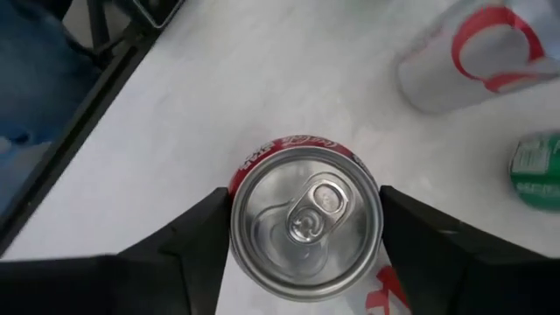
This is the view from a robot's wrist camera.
What distance separates the spot at x=232, y=171 from the camera? Tell me briefly. -> Around 8.6 in.
Give the depth of the spot at x=272, y=47 relative to the camera. Tell me briefly. -> Around 8.8 in.
Which is closer: the spot at x=551, y=164, the spot at x=457, y=185? Tell me briefly. -> The spot at x=551, y=164 is nearer.
